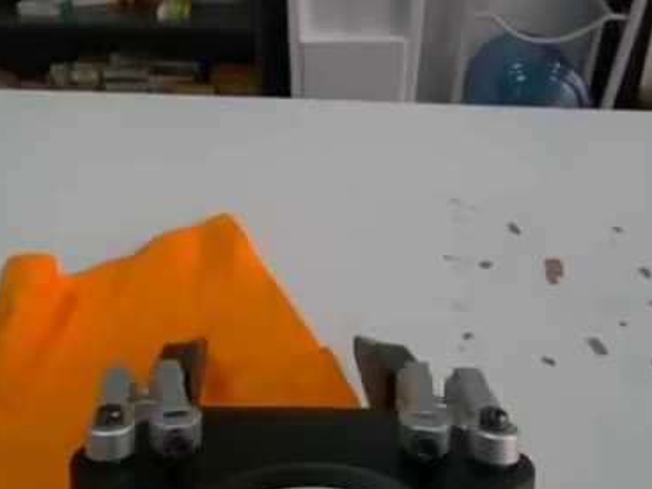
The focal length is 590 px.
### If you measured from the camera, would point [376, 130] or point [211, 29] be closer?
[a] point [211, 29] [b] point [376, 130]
b

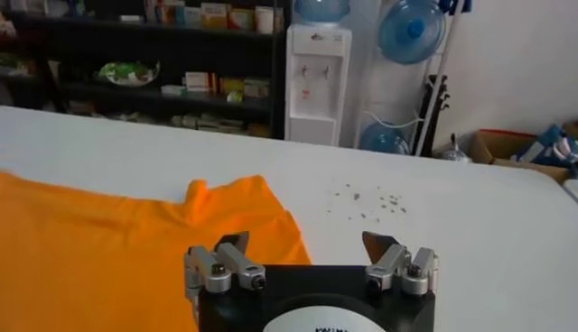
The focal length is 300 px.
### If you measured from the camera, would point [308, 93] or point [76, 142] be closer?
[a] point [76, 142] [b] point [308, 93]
a

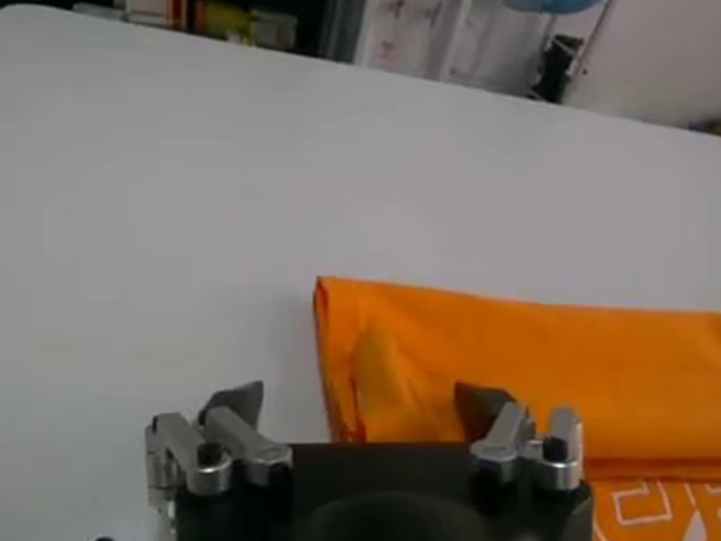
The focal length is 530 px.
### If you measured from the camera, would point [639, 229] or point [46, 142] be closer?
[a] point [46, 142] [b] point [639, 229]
a

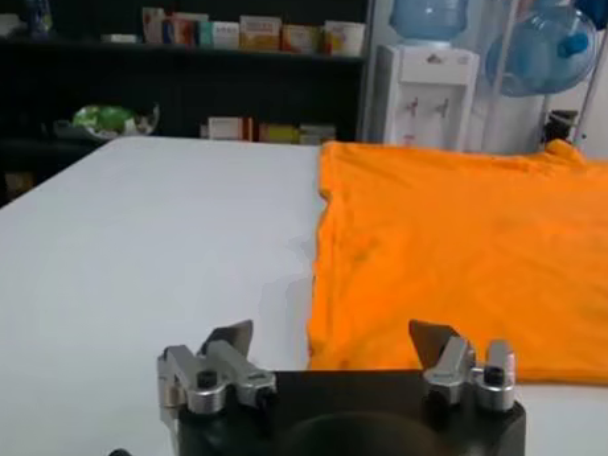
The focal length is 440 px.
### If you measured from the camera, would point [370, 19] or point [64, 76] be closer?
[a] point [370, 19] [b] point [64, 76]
a

